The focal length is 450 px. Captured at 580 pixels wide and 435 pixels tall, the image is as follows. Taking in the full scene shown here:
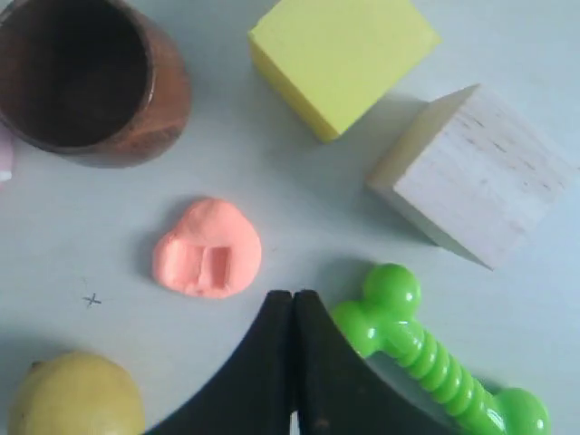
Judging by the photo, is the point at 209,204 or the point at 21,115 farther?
the point at 209,204

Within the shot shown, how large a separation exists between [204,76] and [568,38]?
0.215 meters

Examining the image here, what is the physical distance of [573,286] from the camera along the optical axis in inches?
10.73

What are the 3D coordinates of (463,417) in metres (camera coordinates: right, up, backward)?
(0.097, -0.121, -0.249)

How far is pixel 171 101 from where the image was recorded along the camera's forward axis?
0.644 feet

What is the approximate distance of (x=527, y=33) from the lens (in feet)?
0.866

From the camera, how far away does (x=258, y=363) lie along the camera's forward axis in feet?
0.265

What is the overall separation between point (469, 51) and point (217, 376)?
0.820 feet

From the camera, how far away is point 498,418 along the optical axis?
248 mm

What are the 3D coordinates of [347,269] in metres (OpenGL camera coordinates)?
(0.035, -0.042, -0.266)

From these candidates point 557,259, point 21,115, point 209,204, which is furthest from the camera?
point 557,259

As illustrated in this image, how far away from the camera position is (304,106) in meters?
0.223

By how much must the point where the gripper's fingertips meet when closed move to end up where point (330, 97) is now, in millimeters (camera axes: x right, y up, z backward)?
(17, 80, -84)

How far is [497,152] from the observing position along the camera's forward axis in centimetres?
20.5

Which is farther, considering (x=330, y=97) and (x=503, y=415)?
(x=503, y=415)

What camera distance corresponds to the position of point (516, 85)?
266mm

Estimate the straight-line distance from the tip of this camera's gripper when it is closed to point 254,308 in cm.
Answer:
15.0

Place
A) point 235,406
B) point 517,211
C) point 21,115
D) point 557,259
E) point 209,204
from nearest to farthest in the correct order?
point 235,406 → point 21,115 → point 517,211 → point 209,204 → point 557,259

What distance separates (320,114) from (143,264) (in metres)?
0.137

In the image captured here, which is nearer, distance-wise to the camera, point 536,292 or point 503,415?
point 503,415

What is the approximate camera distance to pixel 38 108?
20.0 cm

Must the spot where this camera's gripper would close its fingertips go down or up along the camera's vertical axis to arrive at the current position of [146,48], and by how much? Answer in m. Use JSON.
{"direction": "up", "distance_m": 0.091}

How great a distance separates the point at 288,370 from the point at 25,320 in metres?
0.230

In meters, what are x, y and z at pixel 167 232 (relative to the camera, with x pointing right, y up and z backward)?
(-0.071, -0.019, -0.261)

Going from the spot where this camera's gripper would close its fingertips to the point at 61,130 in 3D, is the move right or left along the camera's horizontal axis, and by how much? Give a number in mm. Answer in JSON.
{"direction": "left", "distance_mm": 105}

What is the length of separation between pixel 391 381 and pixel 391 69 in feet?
0.601

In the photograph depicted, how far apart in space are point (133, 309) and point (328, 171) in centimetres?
14.0
